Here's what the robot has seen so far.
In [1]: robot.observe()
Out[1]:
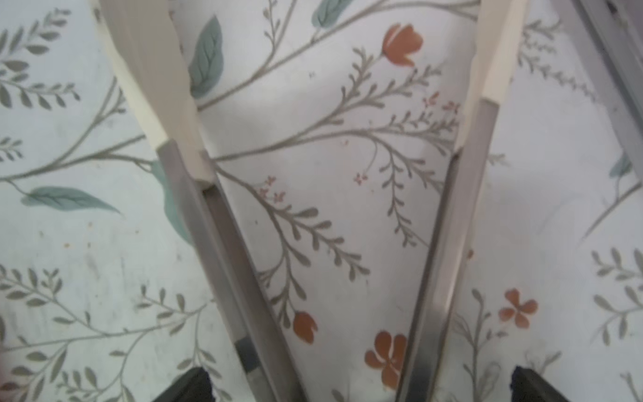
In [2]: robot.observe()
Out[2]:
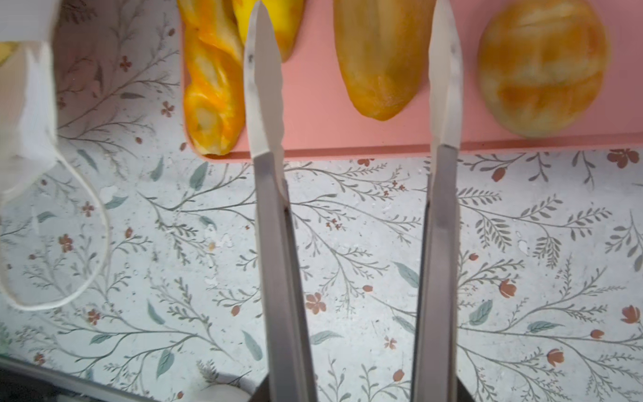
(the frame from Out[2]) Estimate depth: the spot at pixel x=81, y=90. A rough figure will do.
~0.35 metres
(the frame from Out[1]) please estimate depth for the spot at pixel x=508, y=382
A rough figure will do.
~0.09 metres
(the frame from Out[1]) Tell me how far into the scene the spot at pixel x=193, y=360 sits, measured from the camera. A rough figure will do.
~0.12 metres
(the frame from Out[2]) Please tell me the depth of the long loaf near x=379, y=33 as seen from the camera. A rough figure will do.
~0.19 metres
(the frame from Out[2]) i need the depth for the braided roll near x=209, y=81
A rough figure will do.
~0.26 metres
